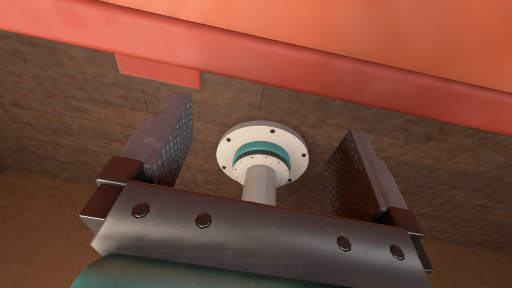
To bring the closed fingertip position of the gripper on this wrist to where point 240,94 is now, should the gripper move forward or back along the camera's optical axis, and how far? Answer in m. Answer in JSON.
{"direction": "forward", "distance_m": 0.842}

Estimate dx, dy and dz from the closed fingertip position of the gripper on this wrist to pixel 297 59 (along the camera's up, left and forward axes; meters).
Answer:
(0.037, -0.015, -0.026)

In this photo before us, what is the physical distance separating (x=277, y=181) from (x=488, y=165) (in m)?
1.184

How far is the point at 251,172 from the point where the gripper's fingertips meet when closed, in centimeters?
95.8

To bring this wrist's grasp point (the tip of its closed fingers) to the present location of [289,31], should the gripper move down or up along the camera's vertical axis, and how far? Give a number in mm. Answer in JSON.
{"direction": "up", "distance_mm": 49}

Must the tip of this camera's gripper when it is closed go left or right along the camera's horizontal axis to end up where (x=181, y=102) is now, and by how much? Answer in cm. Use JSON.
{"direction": "left", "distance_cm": 4.5}

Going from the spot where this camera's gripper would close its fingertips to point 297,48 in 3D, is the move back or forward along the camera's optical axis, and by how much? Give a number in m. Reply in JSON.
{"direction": "back", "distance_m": 0.028}

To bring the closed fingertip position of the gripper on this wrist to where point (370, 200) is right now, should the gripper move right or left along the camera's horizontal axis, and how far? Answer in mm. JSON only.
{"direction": "right", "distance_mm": 44}

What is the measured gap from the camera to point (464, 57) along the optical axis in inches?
4.00

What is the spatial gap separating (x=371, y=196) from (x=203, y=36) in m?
0.108

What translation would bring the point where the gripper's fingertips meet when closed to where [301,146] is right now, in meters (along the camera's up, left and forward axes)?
(-0.019, -0.238, 0.982)

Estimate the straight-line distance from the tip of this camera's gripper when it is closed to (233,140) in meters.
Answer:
1.000

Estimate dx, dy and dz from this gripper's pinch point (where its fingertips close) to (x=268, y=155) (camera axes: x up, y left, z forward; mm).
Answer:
(-64, -57, 920)

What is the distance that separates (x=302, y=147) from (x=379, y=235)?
42.12 inches

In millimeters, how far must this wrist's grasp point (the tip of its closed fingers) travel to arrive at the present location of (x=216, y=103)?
931

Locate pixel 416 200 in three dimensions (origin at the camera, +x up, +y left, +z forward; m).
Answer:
(-0.395, -1.122, 1.450)

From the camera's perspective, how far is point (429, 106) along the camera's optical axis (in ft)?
0.385

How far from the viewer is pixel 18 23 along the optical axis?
0.104m

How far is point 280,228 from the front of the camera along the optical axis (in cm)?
6.3

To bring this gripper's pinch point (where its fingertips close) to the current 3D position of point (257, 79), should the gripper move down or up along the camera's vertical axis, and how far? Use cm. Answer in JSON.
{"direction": "up", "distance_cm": 3.0}
